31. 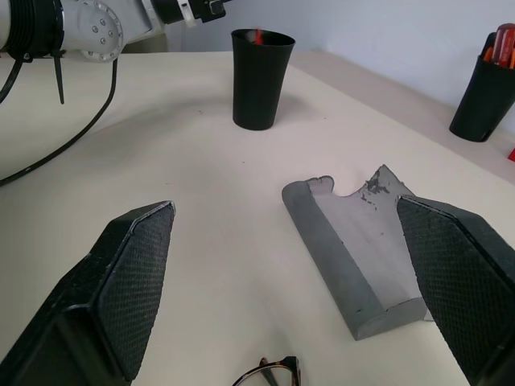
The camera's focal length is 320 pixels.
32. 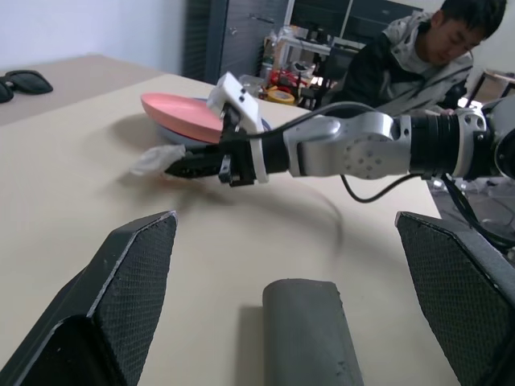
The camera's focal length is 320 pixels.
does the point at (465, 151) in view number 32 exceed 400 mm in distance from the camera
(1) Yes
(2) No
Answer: 2
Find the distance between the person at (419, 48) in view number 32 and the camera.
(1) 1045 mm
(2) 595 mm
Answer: 1
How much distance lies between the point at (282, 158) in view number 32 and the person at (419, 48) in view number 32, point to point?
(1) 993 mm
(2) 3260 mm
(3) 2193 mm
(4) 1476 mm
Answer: 1
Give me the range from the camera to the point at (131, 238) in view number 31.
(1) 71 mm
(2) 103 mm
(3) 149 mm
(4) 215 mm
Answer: 1
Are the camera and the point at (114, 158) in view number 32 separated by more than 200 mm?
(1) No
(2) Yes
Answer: 2
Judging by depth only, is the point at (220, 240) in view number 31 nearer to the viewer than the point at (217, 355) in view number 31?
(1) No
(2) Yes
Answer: 1
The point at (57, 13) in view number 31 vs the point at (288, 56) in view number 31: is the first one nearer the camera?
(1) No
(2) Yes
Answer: 2
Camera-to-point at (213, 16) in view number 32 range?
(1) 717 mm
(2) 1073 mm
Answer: 2
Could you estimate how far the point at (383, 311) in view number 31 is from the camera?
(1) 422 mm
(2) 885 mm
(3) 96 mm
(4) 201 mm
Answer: 4
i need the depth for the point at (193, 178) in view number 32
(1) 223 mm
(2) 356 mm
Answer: 2
